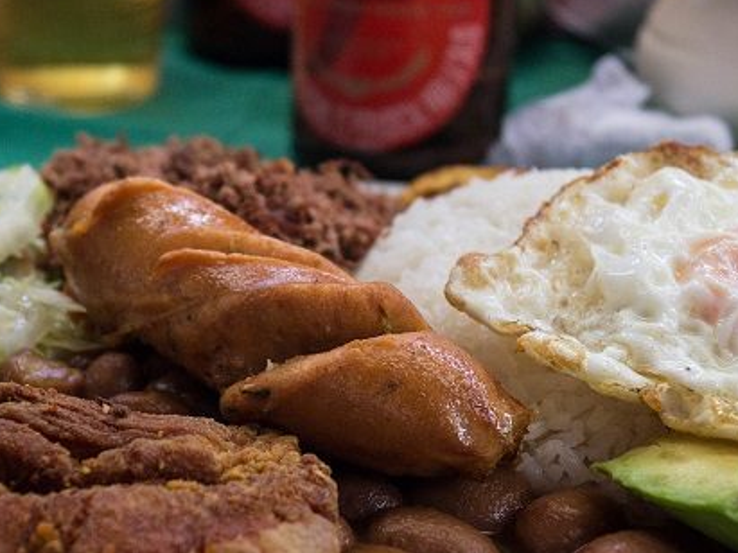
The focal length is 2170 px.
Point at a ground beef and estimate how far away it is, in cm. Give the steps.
Location: (243, 189)
Endpoints: (52, 157), (390, 218)
Size in pixels = sqrt((390 - 52)^2 + (218 - 157)^2) = 343 px
Real size ≈ 7.7 cm
Distance from the camera = focal length * real size / size in pixels = 2170 * 7.7 / 343 = 48.7 cm
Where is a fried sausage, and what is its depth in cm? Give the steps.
Location: (284, 333)
Endpoints: (65, 218), (510, 451)
Size in pixels = sqrt((510 - 65)^2 + (451 - 218)^2) = 502 px
Real size ≈ 9.8 cm
Distance from the camera = focal length * real size / size in pixels = 2170 * 9.8 / 502 = 42.4 cm
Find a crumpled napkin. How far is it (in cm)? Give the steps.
Location: (598, 124)
Endpoints: (501, 133), (729, 126)
Size in pixels = sqrt((729 - 501)^2 + (133 - 126)^2) = 228 px
Real size ≈ 6.1 cm
Distance from the camera = focal length * real size / size in pixels = 2170 * 6.1 / 228 = 58.1 cm
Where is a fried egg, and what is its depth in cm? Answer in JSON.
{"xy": [737, 302], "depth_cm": 41.6}
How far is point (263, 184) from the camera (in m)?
0.485
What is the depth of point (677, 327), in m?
0.417
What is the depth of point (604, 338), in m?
0.418
